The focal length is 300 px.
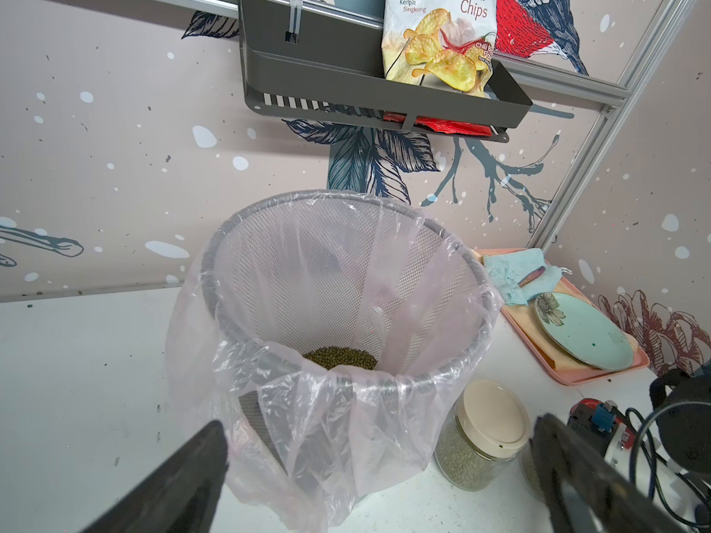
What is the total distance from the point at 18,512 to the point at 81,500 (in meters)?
0.049

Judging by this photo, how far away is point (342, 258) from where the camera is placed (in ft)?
1.252

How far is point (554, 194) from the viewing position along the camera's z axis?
2.623 feet

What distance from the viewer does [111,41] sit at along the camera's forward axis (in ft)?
1.275

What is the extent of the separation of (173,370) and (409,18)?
1.492 ft

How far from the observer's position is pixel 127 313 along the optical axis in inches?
19.93

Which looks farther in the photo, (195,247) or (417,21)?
(195,247)

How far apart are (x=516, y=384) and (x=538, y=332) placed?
0.145 m

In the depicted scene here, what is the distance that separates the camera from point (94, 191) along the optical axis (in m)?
0.478

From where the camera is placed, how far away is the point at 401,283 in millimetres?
354

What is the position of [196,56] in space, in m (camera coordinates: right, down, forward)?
(-0.214, -0.268, 0.422)

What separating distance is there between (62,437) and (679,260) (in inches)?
41.46

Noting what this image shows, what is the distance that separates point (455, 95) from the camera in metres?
0.377

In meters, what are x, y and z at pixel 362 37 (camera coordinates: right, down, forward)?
(0.010, -0.295, 0.411)

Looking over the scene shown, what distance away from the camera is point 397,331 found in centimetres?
37.8

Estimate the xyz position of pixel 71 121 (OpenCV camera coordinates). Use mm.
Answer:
(-375, -181, 423)

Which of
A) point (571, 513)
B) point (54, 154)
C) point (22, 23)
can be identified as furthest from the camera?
point (54, 154)

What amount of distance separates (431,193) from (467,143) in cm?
12.4

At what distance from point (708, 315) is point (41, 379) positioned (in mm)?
1111

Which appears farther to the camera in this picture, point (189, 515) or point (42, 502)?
point (42, 502)

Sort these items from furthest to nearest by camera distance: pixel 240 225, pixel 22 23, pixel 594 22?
pixel 594 22, pixel 22 23, pixel 240 225

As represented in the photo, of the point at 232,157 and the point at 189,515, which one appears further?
the point at 232,157

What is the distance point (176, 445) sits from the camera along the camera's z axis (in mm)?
379
